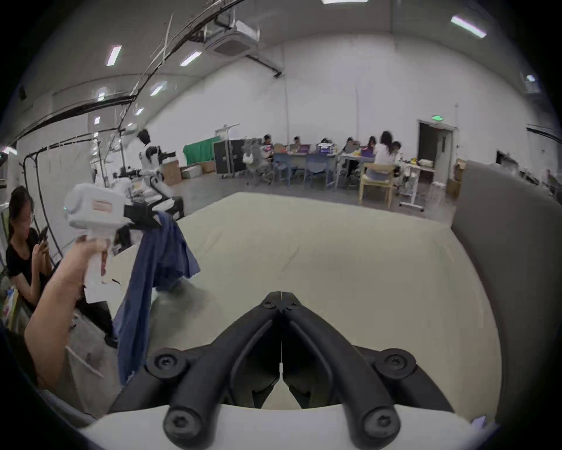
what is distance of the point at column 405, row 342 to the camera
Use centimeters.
Around 30 cm
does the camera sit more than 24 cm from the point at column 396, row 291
Yes
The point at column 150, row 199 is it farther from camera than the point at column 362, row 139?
No
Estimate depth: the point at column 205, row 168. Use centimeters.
Around 725 cm
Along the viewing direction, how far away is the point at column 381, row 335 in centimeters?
Around 35 cm
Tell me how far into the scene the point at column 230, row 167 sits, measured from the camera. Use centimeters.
Around 516 cm
